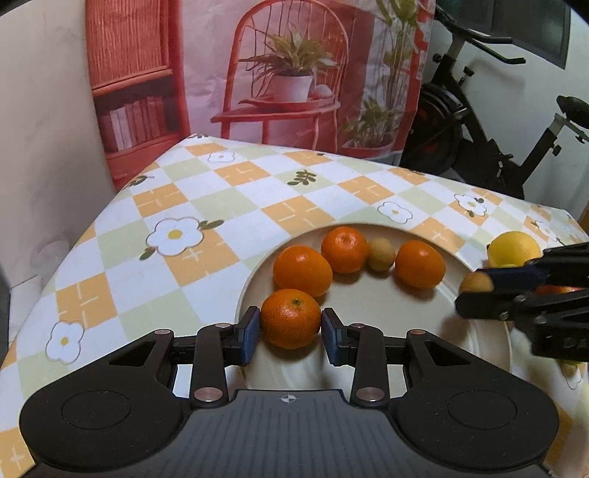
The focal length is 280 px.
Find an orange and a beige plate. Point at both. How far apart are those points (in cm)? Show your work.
Orange: at (289, 314), depth ≈ 14.4 cm
Beige plate: at (373, 299), depth ≈ 19.9 cm
Offset across the image ≈ 6.3 cm
Depth offset = 19.9 - 14.4 = 5.5 cm
Distance = sqrt(offset across the image^2 + depth offset^2) = sqrt(6.3^2 + 5.5^2) = 8.4 cm
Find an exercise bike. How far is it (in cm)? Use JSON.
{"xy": [436, 146], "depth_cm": 114.3}
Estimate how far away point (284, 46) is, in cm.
59.0
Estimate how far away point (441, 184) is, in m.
0.38
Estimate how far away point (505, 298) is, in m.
0.12
